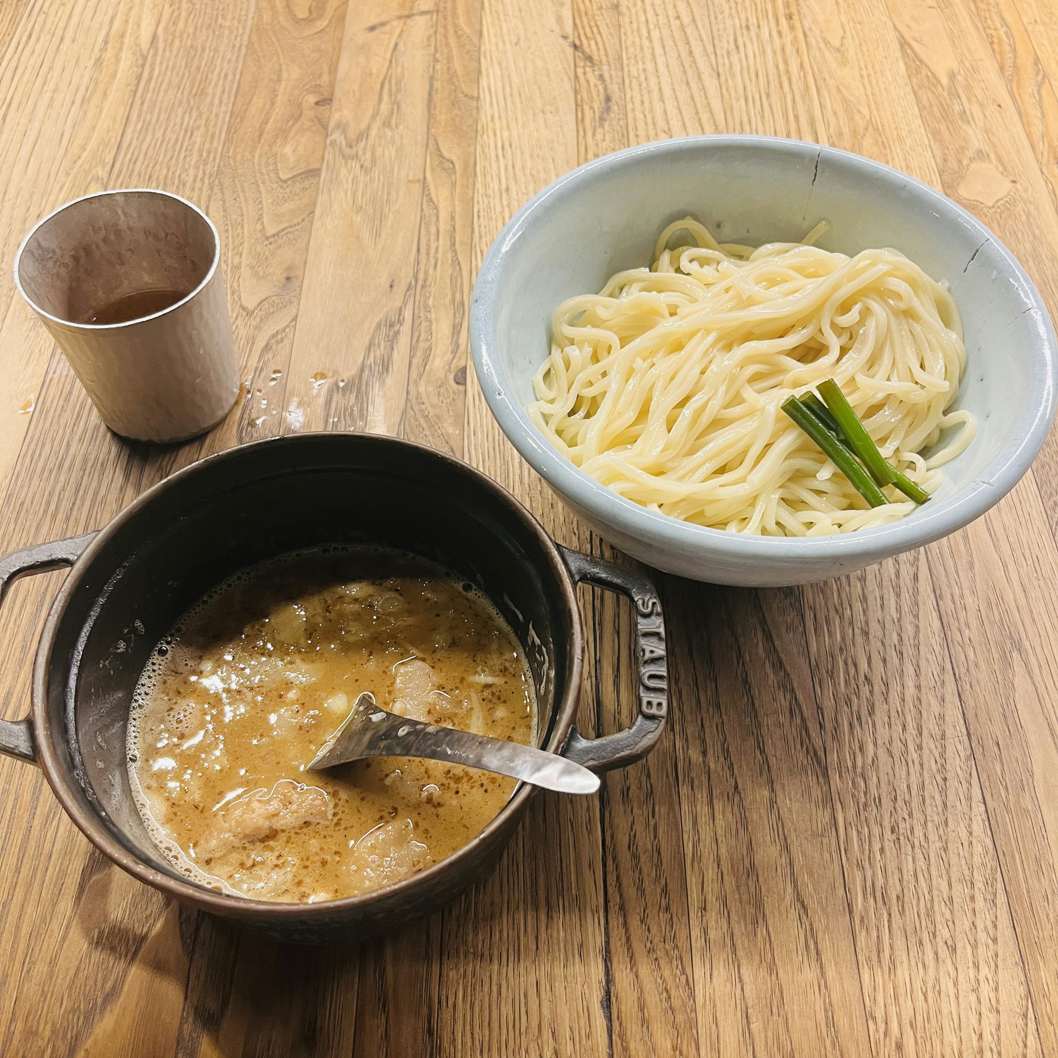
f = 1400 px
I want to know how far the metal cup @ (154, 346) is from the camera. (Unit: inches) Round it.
about 18 inches
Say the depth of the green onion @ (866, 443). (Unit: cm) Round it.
about 44 centimeters
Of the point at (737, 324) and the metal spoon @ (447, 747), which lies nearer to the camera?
the metal spoon @ (447, 747)
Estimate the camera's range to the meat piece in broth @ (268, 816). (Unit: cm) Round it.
about 40 centimeters
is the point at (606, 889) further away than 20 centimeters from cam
yes
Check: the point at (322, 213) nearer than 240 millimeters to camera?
no
